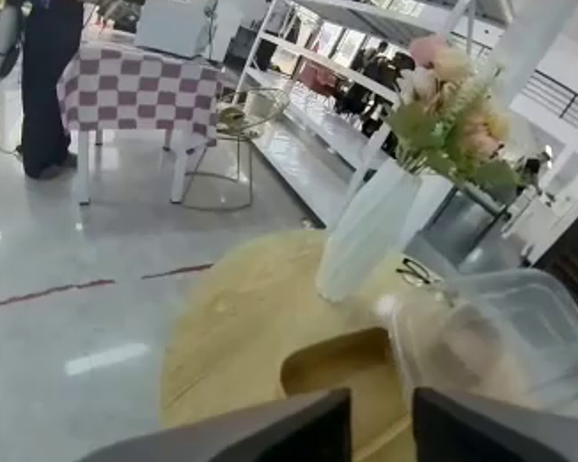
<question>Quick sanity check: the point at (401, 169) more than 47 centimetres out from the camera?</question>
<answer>nope</answer>
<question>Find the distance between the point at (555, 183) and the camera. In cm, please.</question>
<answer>411.5 centimetres</answer>
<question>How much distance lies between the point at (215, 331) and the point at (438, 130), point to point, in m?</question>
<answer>0.304 metres</answer>
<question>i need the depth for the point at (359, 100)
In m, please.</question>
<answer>3.131 metres</answer>
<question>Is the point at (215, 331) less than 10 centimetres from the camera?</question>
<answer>nope</answer>
